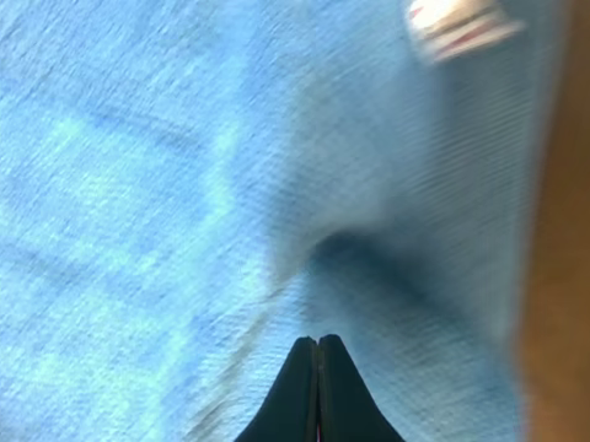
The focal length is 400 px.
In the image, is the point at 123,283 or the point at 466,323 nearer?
the point at 123,283

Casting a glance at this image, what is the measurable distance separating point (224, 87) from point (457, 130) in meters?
0.083

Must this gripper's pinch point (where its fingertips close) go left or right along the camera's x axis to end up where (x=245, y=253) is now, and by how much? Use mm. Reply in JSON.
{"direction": "left", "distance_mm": 21}

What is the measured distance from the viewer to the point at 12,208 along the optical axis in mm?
124

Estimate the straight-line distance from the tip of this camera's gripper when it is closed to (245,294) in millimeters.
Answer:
51

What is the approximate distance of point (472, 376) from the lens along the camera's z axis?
6.30 inches

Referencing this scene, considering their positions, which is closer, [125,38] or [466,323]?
[125,38]

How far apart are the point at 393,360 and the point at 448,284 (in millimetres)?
36

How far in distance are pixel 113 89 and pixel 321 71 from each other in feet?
0.211

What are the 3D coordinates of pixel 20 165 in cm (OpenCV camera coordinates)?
(-8.2, -1.7, 12.2)

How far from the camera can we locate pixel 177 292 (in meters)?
0.136

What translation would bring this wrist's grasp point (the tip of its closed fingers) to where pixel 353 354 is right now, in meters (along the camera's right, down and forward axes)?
(0.018, 0.015, 0.053)

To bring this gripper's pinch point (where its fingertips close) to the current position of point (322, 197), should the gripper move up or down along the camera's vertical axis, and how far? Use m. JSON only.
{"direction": "up", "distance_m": 0.043}

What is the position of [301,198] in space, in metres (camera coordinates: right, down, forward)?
(0.002, -0.008, 0.137)

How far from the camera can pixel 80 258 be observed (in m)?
0.130

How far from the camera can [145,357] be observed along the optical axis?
141 millimetres

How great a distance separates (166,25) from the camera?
120 millimetres

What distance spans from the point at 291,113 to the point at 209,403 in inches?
4.26

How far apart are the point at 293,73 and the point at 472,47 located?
0.213 feet

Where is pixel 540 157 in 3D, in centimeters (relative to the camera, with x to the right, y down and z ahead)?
(9.5, -2.4, 14.9)

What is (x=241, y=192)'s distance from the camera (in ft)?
0.435

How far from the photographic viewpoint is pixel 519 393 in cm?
17.0

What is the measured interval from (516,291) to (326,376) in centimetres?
12.3

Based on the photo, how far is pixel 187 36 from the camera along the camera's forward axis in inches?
4.79

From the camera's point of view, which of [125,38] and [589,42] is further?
[589,42]
